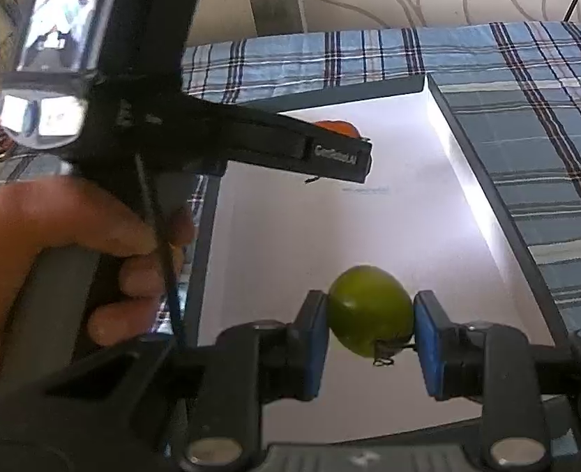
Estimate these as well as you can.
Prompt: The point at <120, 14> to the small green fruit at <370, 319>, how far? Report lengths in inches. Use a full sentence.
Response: The distance from the point at <120, 14> to the small green fruit at <370, 319> is 4.5 in.

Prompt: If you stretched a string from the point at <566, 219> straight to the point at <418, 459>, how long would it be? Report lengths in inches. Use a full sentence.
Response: The actual distance between the point at <566, 219> and the point at <418, 459> is close to 11.9 in.

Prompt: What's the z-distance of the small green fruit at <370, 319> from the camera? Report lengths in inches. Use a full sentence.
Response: Seen from the camera, the small green fruit at <370, 319> lies at a depth of 5.3 in.

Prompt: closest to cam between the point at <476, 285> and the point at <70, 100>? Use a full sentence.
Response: The point at <476, 285> and the point at <70, 100> differ in depth, and the closer of them is the point at <70, 100>.

